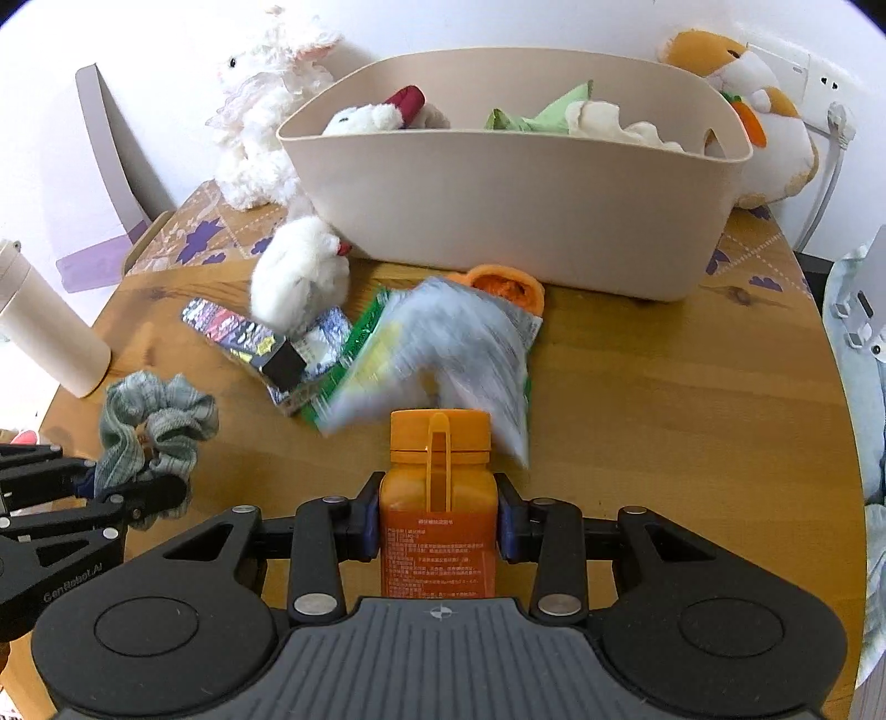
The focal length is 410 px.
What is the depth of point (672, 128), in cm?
24.6
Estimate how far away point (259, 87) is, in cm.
25.7
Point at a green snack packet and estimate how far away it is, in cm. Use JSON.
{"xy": [549, 121], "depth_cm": 18.8}
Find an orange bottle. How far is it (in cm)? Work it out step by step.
Location: (438, 496)
Edges: (379, 503), (497, 503)
Size in pixels = 497 - 379 = 118 px
Physical size ~ 3.2 cm
Distance = focal length * physical size / size in pixels = 410 * 3.2 / 118 = 11.1 cm
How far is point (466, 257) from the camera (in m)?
0.237
